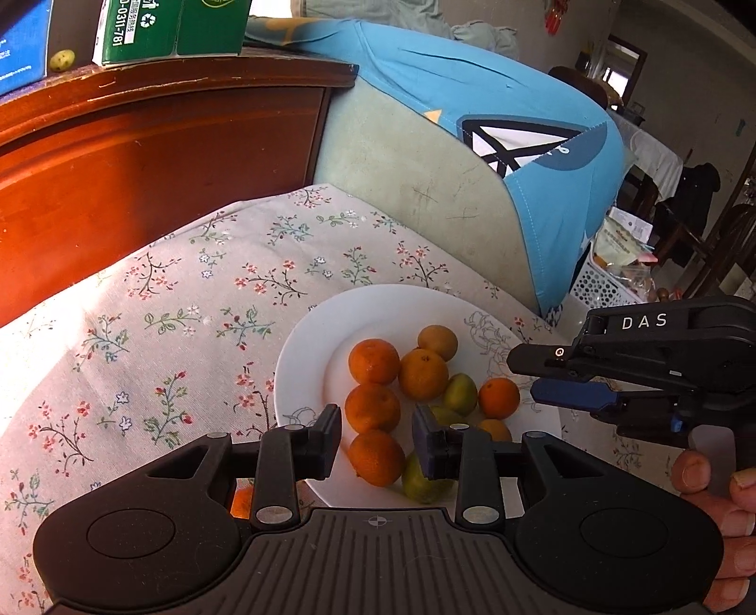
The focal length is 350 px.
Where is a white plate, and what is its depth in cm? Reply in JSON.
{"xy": [313, 376], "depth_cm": 21.9}
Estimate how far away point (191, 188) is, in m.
0.28
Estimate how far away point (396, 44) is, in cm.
28.3
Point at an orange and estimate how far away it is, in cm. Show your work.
Pixel: (373, 359)
Opposite edges: (348, 360), (399, 362)
Apparent size = √((399 - 348)² + (362 - 360)²) = 51 px
Actual size ≈ 3.2 cm
Distance = focal length · actual size / apparent size = 350 · 3.2 / 51 = 22.0 cm
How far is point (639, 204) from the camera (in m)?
1.94
